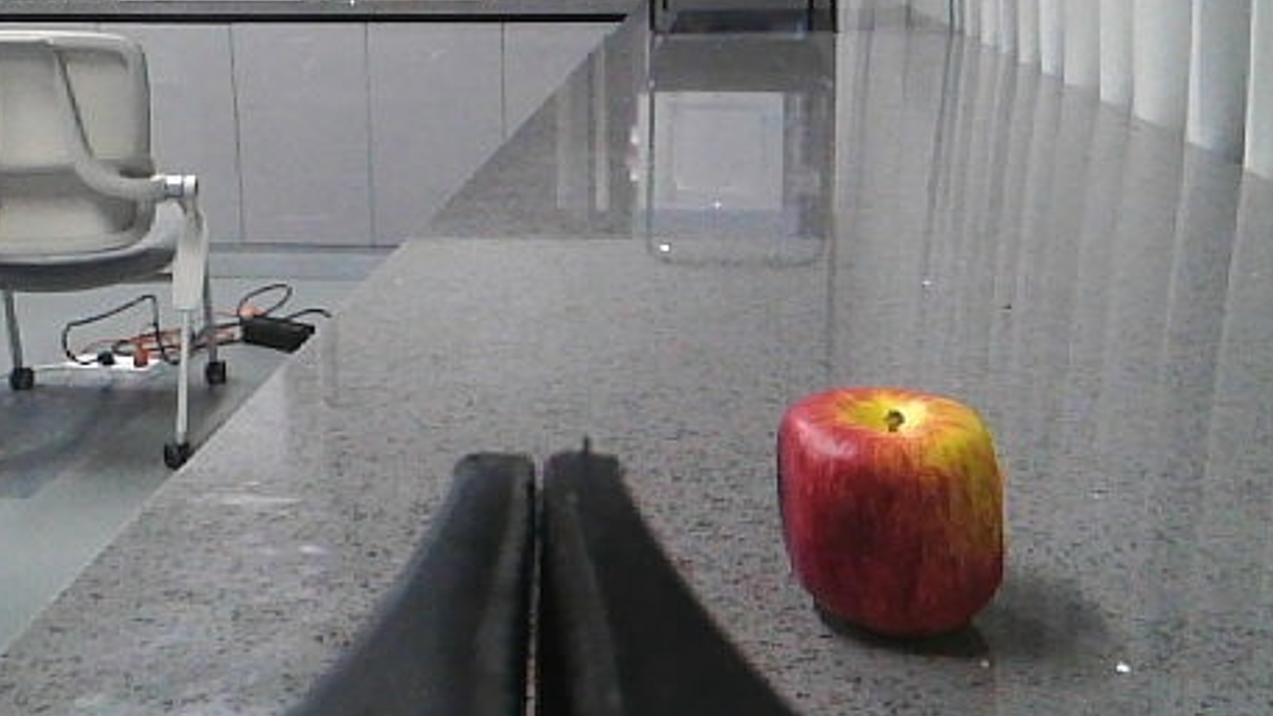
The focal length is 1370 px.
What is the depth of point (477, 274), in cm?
87.0
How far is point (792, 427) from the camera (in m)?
0.424
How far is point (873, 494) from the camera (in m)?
0.396
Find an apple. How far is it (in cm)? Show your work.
Pixel: (887, 469)
Edge pixels: (889, 388), (889, 633)
Apparent size = 633 − 388 = 245 px
Actual size ≈ 7.5 cm
Depth = focal length × actual size ÷ apparent size = 1370 × 7.5 ÷ 245 = 41.9 cm
